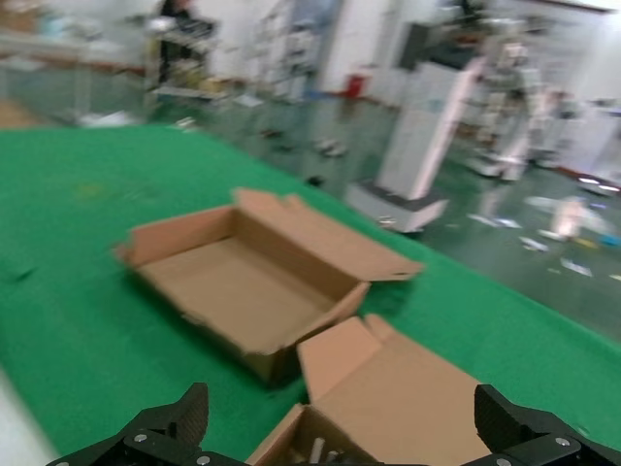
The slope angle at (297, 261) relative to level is 84 deg.
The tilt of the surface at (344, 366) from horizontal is 30 deg.
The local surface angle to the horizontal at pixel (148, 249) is 83 deg.
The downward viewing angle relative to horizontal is 26 deg.
